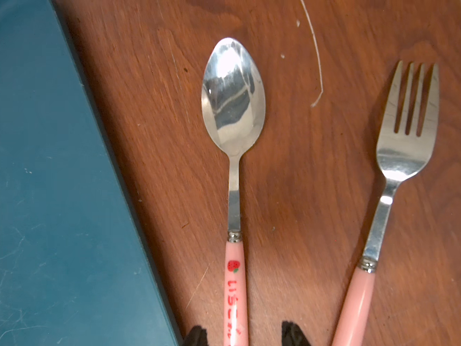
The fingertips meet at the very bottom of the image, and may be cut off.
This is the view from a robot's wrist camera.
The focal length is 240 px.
Operator: how to center the jaws on the spoon at (x=233, y=93)? left or right, up or down, how much
In cm, please.
Robot: Left: 0.8cm, up: 8.2cm.
Operator: Can you see if the blue tray at (x=52, y=337) is left of the fingertips?
Robot: Yes.
Operator: Along the approach axis only, how far from the fingertips to the spoon at (x=233, y=93), in cm?
Robot: 6.8cm.
